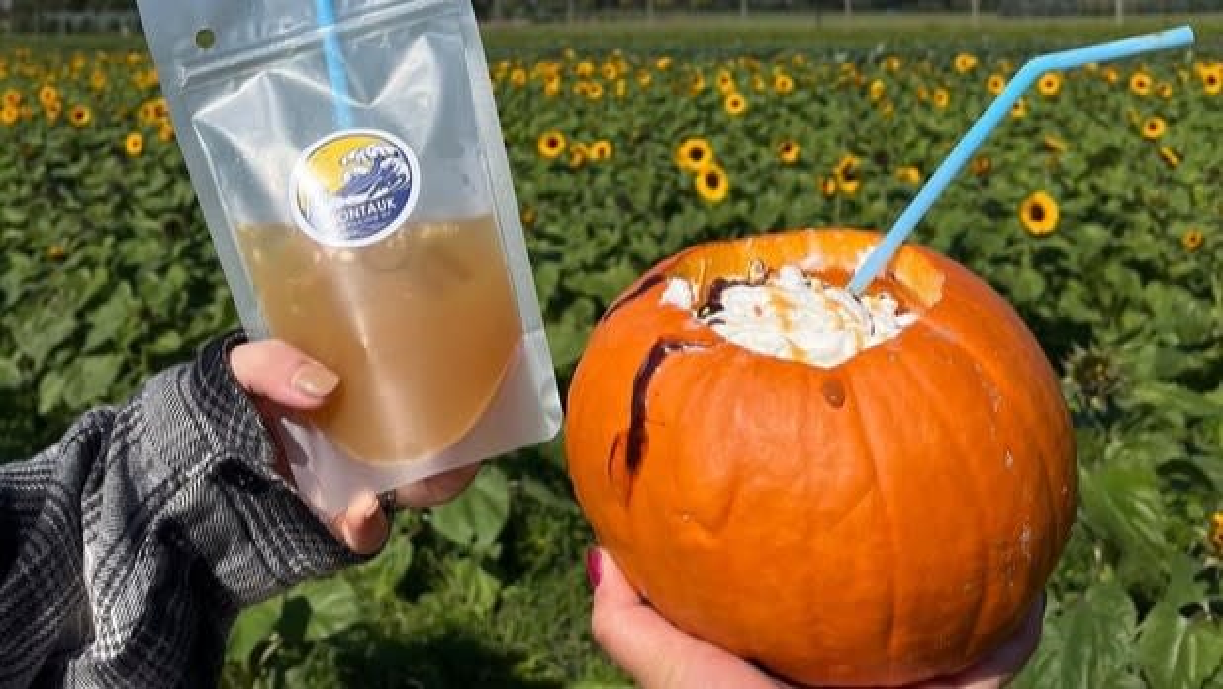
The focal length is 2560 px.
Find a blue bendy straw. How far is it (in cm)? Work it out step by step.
Pixel: (990, 121)
Endpoints: (847, 288), (1188, 26)
Span in the image = sqrt((1188 - 847)**2 + (288 - 26)**2) = 430 px
Real span ~ 16.5 cm
Distance from the camera = focal length * real span / span in the image = 2560 * 16.5 / 430 = 98.2 cm
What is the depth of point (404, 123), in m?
0.935
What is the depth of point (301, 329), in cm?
96.8
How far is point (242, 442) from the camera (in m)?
1.123
